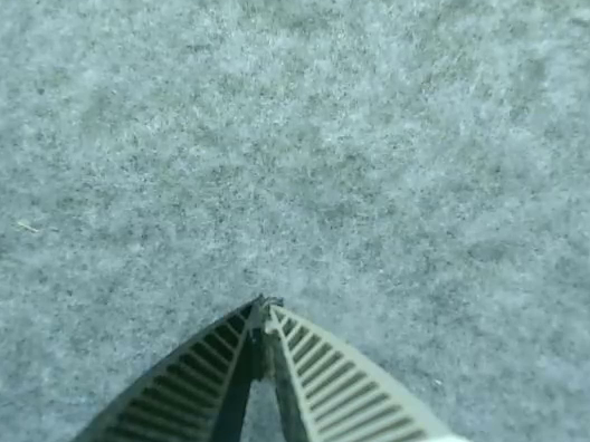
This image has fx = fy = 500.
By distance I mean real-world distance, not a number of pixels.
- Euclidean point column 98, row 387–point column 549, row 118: 6 inches
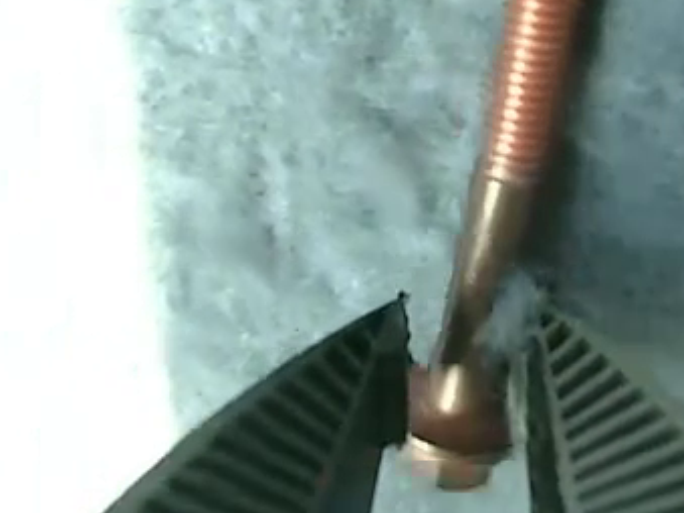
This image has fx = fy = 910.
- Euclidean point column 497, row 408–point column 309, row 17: 2 inches
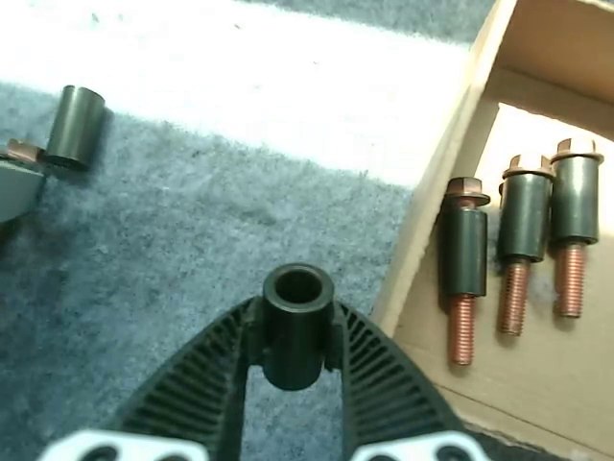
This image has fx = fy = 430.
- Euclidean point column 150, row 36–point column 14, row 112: 3 inches
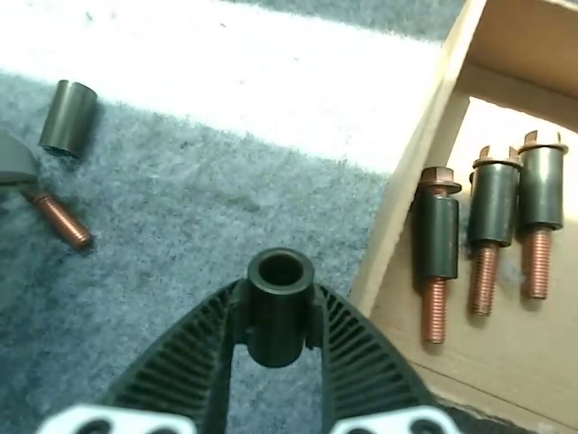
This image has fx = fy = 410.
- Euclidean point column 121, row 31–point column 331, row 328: 8 inches
